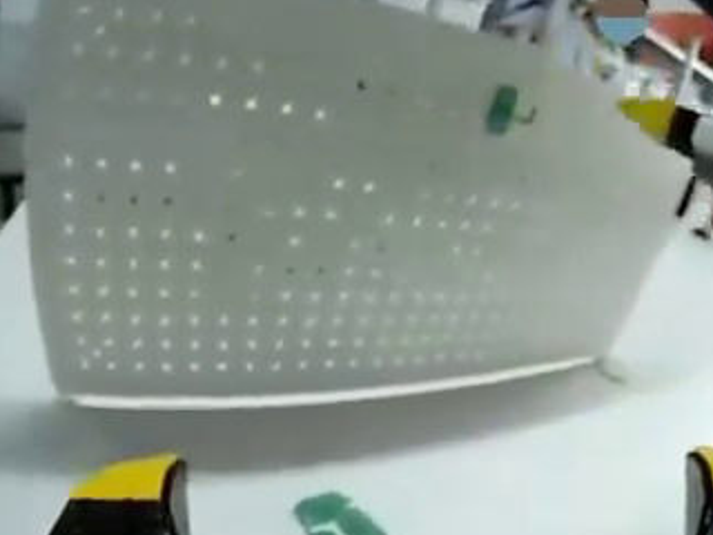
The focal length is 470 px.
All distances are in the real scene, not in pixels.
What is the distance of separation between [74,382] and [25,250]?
325 mm

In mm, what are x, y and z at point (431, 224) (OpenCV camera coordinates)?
(65, -38, 413)

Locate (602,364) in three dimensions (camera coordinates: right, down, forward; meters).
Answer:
(0.365, 0.152, 0.637)

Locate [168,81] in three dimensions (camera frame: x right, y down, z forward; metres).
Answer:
(-0.131, -0.121, 0.285)

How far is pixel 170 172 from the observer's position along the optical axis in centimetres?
31.8

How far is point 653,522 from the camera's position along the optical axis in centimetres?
36.6

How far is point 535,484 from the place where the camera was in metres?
0.41

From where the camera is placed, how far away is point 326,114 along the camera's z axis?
1.095 ft

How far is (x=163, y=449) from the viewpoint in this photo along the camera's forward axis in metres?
0.38

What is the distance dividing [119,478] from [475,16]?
2545mm

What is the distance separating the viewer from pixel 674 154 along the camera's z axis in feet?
1.59

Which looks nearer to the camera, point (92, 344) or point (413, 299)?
point (92, 344)

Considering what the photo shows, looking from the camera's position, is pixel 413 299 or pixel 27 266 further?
pixel 27 266

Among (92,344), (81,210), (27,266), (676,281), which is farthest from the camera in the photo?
(676,281)

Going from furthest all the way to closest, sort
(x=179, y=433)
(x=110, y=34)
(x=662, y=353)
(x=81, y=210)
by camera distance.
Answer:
(x=662, y=353)
(x=179, y=433)
(x=81, y=210)
(x=110, y=34)

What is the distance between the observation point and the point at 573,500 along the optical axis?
0.40m

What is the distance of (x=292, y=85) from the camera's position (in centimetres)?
31.5

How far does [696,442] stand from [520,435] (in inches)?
10.74

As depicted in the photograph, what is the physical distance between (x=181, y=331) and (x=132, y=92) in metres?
0.20

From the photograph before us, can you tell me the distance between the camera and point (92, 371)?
37.4 cm

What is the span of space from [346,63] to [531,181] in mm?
216

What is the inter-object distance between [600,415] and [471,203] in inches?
13.32

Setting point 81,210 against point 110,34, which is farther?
point 81,210
